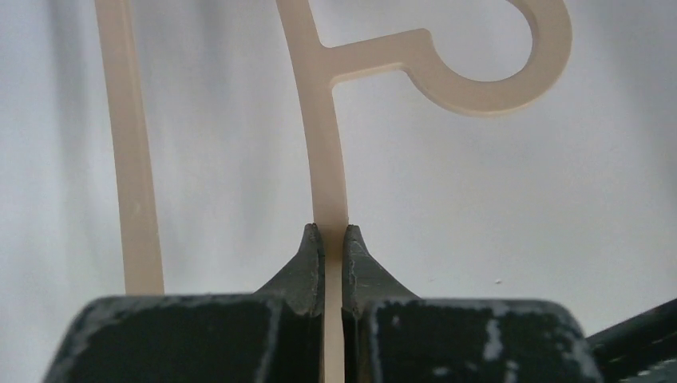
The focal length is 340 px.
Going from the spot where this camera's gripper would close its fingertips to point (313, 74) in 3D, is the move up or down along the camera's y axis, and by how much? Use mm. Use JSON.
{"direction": "up", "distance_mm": 68}

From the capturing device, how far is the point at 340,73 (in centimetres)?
14.6

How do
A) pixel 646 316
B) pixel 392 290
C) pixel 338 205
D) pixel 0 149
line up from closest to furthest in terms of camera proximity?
pixel 392 290 → pixel 338 205 → pixel 0 149 → pixel 646 316

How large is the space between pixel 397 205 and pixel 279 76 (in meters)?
0.134

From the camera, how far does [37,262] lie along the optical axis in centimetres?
23.3

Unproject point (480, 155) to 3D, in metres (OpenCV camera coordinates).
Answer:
(0.114, -0.031, 0.278)

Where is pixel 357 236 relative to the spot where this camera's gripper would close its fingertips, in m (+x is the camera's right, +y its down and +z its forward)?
(0.008, -0.002, -0.023)

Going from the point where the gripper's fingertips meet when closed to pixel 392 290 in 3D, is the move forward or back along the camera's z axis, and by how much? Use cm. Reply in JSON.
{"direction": "back", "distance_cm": 6.9}

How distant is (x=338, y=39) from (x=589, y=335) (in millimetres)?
316

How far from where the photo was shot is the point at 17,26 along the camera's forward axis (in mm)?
244

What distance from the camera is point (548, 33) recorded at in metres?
0.149

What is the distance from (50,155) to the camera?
9.44 inches

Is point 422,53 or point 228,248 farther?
point 228,248

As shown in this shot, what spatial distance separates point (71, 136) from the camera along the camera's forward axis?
242 mm

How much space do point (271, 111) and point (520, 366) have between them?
0.251 meters

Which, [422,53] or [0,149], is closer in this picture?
[422,53]

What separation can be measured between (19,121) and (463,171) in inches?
12.92

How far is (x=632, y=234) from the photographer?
11.41 inches

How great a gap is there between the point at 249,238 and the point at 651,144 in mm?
352

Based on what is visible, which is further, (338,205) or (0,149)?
(0,149)

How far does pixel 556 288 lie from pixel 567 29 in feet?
0.697

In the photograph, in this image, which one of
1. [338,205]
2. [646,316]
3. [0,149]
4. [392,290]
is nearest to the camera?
[392,290]

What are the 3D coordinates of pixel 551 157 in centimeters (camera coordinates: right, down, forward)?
(17.7, -3.0, 28.5)

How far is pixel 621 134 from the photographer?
0.968 feet

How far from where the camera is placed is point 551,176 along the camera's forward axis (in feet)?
0.932

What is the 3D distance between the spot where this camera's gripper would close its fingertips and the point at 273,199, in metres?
0.117

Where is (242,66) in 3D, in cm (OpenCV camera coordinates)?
(-7.4, -9.6, 26.0)
